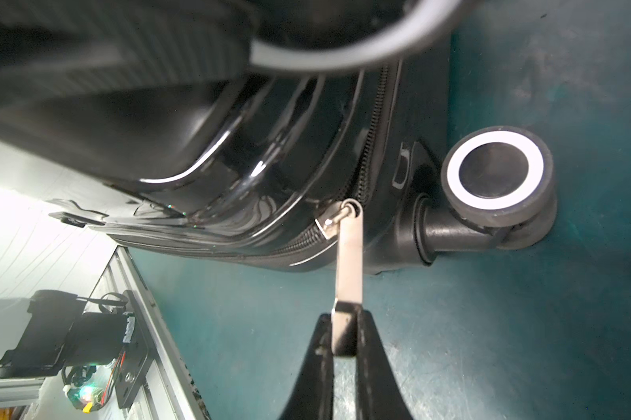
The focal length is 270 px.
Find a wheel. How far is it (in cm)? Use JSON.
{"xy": [499, 185], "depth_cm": 12.1}
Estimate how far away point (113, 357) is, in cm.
38.2
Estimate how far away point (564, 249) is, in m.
0.152
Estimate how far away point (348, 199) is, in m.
0.116
